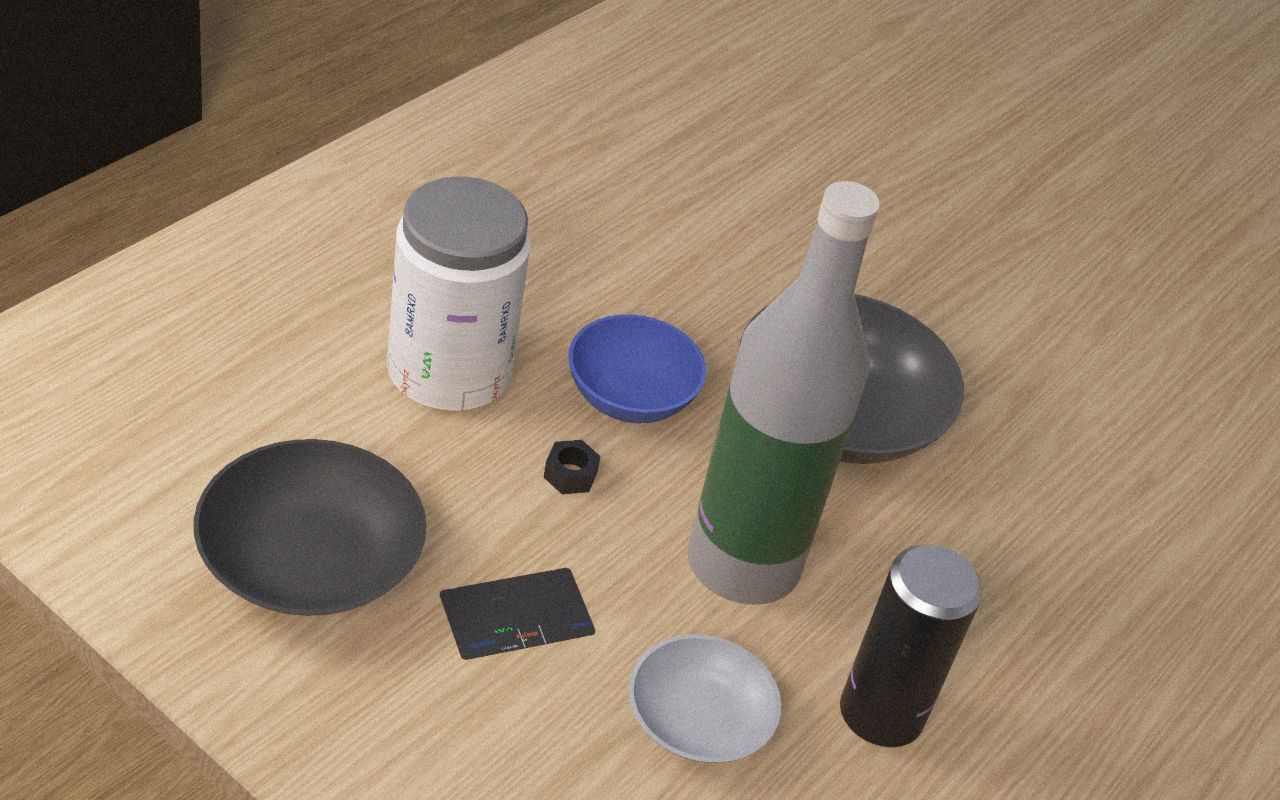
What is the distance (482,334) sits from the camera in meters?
1.190

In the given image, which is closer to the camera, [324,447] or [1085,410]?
[324,447]

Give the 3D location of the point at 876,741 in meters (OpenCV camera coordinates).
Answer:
(0.141, 0.204, 1.092)

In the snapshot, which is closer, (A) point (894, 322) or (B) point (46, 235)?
(A) point (894, 322)

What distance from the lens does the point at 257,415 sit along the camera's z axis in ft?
3.977

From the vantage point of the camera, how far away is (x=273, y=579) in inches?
43.86

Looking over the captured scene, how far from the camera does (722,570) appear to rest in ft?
3.764

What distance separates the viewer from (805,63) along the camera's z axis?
160.0 centimetres

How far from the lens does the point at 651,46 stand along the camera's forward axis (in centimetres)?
158.3

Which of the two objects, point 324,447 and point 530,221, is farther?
point 530,221

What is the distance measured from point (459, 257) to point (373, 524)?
176mm

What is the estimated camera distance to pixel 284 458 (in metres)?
1.158

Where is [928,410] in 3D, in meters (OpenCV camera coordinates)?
(0.202, 0.007, 1.285)

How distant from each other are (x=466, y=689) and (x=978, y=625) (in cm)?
33.5

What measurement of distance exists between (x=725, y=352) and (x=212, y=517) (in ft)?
1.302

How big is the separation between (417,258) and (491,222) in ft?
0.172

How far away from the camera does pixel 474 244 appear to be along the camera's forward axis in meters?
1.149
